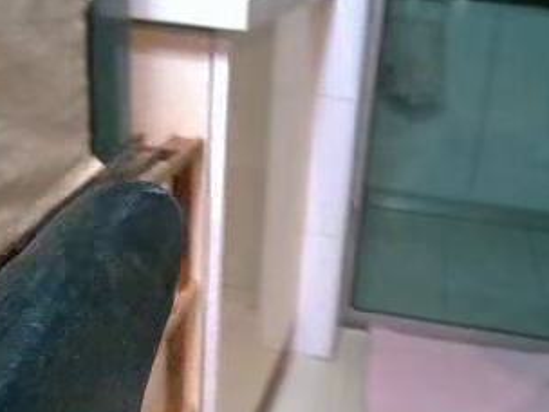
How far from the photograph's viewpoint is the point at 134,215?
9.1 cm

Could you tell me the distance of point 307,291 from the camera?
1434 millimetres

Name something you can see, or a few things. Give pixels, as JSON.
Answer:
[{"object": "glass door", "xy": [533, 4]}]

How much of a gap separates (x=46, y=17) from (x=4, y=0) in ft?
0.164

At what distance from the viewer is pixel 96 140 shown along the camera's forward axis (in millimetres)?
628

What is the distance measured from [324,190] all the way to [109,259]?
1.285 metres

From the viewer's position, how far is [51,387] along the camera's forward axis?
0.067m

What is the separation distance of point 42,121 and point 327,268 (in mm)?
938

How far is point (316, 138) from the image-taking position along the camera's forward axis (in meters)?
1.330

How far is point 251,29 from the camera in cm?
79.4

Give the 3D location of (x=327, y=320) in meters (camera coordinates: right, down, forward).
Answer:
(0.105, 0.225, 1.450)

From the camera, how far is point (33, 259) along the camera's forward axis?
79 mm

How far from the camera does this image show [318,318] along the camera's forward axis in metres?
1.451

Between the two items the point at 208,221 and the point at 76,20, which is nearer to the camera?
the point at 76,20

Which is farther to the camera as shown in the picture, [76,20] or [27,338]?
[76,20]

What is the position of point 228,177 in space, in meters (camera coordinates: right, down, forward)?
(-0.054, -0.033, 0.872)

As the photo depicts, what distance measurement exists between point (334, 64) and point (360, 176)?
0.778 feet
